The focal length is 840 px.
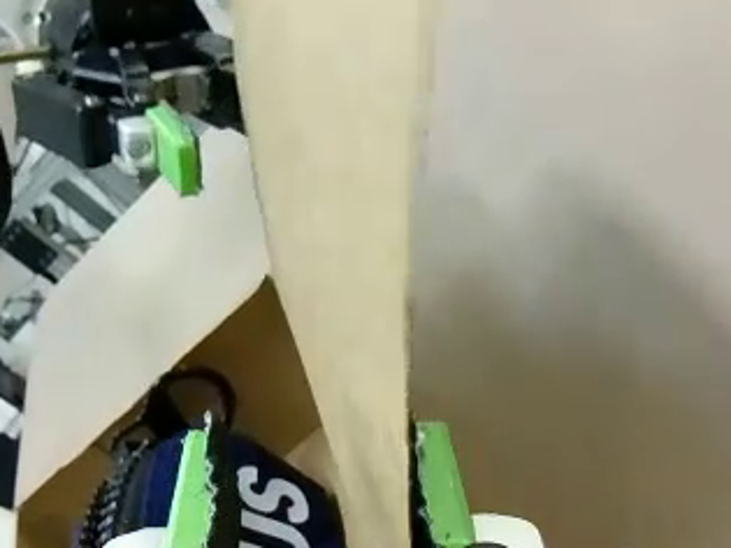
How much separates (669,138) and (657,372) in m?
0.12

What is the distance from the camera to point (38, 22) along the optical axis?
40.3cm

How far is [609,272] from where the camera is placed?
0.35 metres

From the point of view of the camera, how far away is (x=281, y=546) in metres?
0.32

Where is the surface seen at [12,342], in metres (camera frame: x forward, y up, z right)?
(2.134, -0.192, -0.943)

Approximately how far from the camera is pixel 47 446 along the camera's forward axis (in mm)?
635

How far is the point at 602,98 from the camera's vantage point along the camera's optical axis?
0.43 m

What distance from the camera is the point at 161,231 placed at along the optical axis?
746mm

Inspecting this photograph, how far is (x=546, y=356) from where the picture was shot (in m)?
0.35

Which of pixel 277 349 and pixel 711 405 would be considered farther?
pixel 277 349

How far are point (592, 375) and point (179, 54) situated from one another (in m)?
0.23

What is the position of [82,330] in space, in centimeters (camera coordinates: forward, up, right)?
(73.5, -5.3, -25.5)

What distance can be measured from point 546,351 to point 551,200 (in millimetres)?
89

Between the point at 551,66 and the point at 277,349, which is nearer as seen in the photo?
the point at 277,349

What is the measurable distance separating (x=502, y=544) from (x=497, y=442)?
0.776 ft

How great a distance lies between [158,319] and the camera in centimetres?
63.6

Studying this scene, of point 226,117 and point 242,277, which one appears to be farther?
point 242,277

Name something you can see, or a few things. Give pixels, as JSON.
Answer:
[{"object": "lid", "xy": [335, 66]}]
